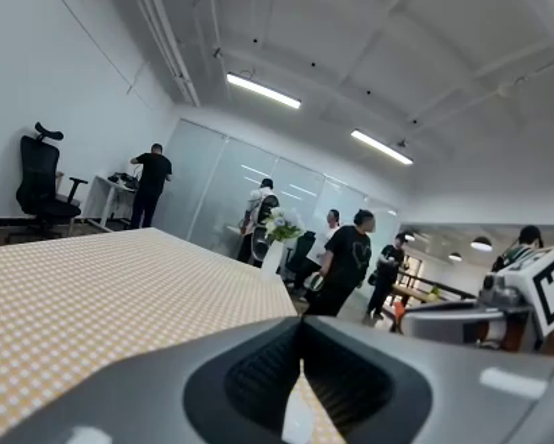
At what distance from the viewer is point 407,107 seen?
9.472ft

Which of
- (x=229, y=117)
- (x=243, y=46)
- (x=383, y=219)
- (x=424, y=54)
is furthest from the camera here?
(x=383, y=219)

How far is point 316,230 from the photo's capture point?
13.261ft

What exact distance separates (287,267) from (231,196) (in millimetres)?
1670

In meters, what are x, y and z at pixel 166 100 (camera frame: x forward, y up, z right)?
(3.267, 2.240, -2.109)

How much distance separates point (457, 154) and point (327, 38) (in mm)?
3340

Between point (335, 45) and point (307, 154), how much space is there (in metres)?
2.101

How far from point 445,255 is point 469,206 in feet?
5.398

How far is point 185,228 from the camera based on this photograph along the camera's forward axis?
12.137 ft

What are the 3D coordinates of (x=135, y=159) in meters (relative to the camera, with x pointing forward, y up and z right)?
(2.752, 0.940, -2.183)

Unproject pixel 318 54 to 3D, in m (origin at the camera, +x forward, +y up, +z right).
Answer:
(2.615, 2.648, 0.606)

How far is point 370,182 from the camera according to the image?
4230 mm

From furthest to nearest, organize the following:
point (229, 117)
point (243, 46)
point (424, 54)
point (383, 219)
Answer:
point (383, 219)
point (229, 117)
point (243, 46)
point (424, 54)

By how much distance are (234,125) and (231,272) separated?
3695mm

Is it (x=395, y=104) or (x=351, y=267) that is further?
(x=395, y=104)

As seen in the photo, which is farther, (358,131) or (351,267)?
(358,131)

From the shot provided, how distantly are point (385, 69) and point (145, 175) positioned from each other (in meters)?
3.971

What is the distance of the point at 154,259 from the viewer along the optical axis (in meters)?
0.690

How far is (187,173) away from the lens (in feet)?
12.136

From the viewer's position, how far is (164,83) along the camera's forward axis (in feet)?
9.704

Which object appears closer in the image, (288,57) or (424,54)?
(424,54)

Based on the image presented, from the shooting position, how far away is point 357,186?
4180 mm

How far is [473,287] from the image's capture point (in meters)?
3.023
